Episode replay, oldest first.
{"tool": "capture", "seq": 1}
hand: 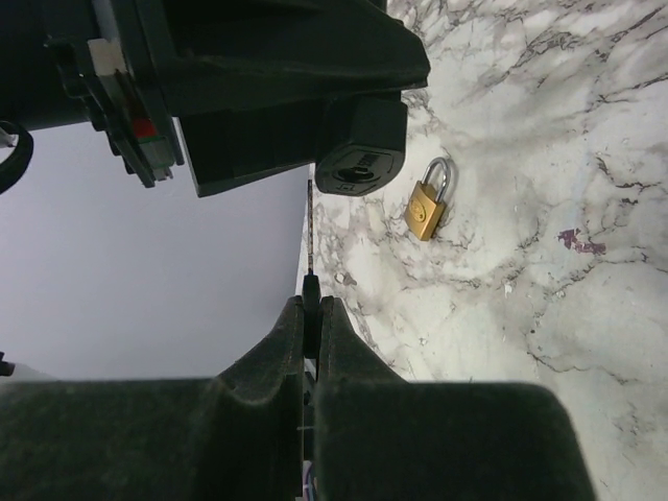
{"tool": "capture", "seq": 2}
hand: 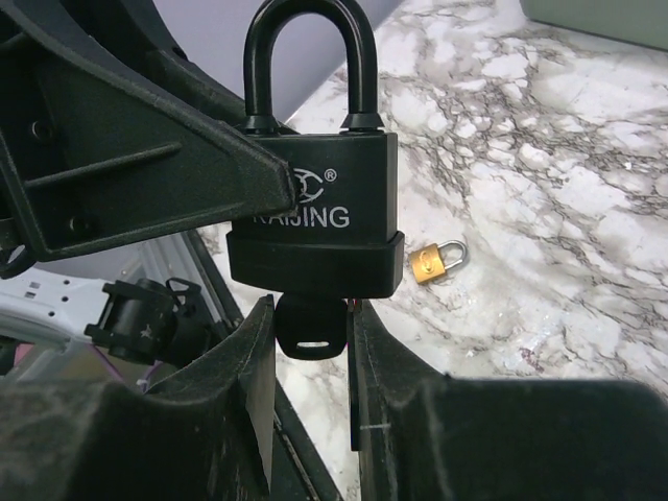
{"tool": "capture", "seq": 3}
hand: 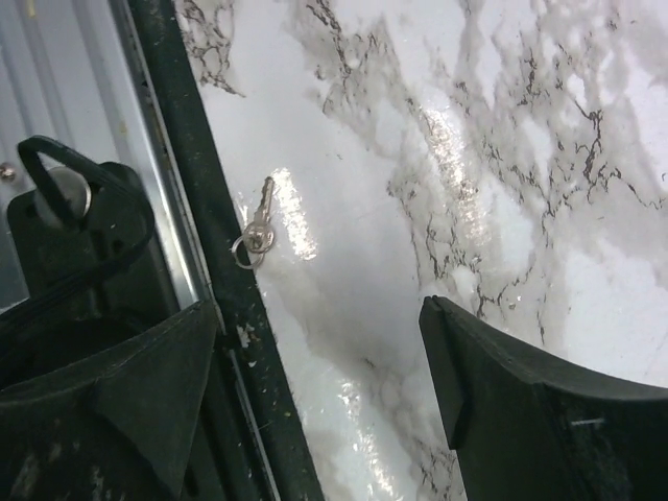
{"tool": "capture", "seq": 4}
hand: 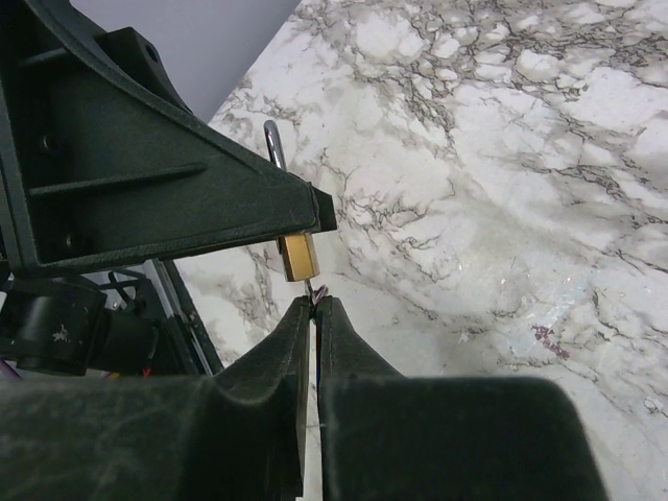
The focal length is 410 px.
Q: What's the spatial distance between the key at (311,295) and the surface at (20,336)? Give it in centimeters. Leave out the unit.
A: 32.2
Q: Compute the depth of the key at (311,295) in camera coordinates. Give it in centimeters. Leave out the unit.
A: 14.2
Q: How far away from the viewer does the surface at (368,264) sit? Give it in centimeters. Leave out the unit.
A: 33.2
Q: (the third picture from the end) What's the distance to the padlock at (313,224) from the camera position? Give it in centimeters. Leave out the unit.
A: 12.0
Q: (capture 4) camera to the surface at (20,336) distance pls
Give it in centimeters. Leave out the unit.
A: 33.4
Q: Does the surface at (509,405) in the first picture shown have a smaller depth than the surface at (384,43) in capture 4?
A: yes
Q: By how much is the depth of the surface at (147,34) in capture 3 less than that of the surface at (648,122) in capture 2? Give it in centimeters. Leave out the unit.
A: 17.8
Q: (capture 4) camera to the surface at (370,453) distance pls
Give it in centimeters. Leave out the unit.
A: 3.0
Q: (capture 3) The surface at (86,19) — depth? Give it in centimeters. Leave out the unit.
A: 20.1
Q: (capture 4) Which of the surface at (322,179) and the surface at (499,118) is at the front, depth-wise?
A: surface at (499,118)
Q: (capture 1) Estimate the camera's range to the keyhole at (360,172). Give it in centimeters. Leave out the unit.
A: 14.7
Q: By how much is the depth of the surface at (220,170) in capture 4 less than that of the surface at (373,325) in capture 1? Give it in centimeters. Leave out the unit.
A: 26.6
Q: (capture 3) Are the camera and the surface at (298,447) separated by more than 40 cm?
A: no
